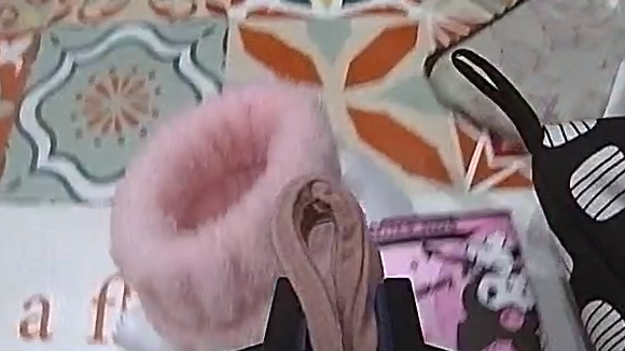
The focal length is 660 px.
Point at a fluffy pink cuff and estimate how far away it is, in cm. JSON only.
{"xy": [196, 202], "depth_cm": 18.1}
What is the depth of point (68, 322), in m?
0.203
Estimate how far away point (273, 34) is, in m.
0.292
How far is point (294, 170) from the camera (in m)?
0.178
